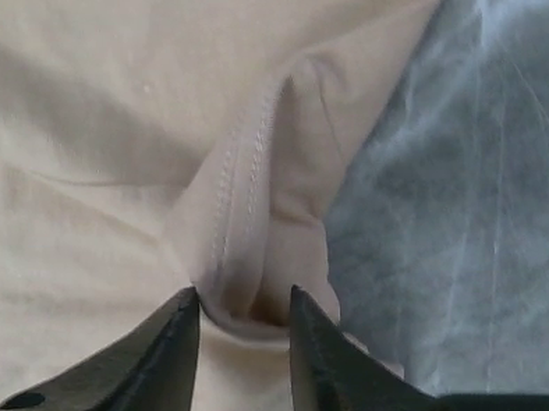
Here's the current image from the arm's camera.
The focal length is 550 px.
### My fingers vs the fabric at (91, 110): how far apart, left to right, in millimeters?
53 mm to the left

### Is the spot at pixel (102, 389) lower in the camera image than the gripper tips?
yes

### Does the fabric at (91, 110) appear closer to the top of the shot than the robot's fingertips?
yes

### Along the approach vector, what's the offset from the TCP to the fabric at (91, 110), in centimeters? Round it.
7 cm

